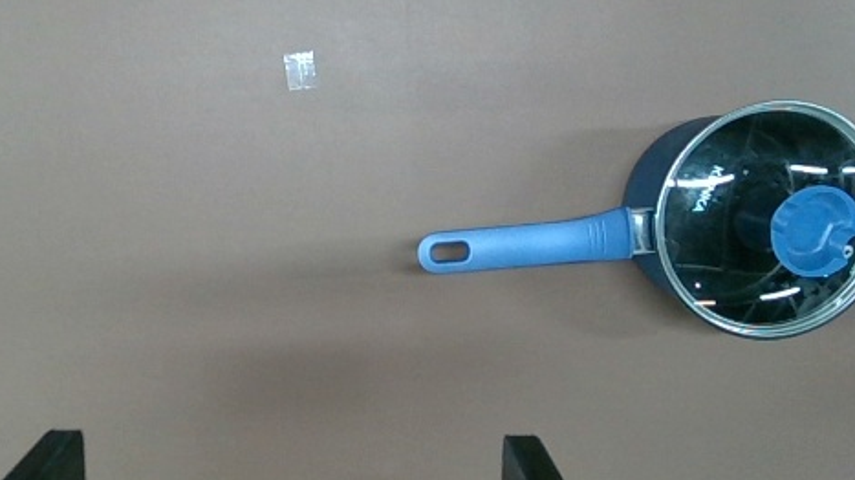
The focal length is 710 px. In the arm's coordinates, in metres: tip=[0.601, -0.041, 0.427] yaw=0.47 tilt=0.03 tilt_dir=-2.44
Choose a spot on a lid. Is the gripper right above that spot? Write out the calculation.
Lid: at (771, 213)
Spot straight below the gripper: (344, 205)
Error right in the image ≈ 0.290 m
Error up in the image ≈ 0.005 m
Image right, in the arm's axes = (cos(yaw), sin(yaw)) = (cos(0.47), sin(0.47)) = (0.892, 0.453)
Image up, in the arm's axes = (-sin(yaw), cos(yaw)) = (-0.453, 0.892)
Move = error right * image right + error up * image up = 0.290 * (0.892, 0.453) + 0.005 * (-0.453, 0.892) = (0.256, 0.136) m
New position = tip + move = (0.601, -0.041) + (0.256, 0.136) = (0.857, 0.095) m
Distance to move = sqrt(0.256^2 + 0.136^2) = 0.290 m
Lined up (within 0.02 m)? 0.290 >= 0.02, so no
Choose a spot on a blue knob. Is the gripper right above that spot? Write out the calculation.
Blue knob: at (817, 222)
Spot straight below the gripper: (344, 205)
Error right in the image ≈ 0.313 m
Error up in the image ≈ 0.000 m
Image right, in the arm's axes = (cos(yaw), sin(yaw)) = (cos(0.47), sin(0.47)) = (0.892, 0.453)
Image up, in the arm's axes = (-sin(yaw), cos(yaw)) = (-0.453, 0.892)
Move = error right * image right + error up * image up = 0.313 * (0.892, 0.453) + 0.000 * (-0.453, 0.892) = (0.279, 0.142) m
New position = tip + move = (0.601, -0.041) + (0.279, 0.142) = (0.880, 0.101) m
Distance to move = sqrt(0.279^2 + 0.142^2) = 0.313 m
Lined up (within 0.02 m)? 0.313 >= 0.02, so no
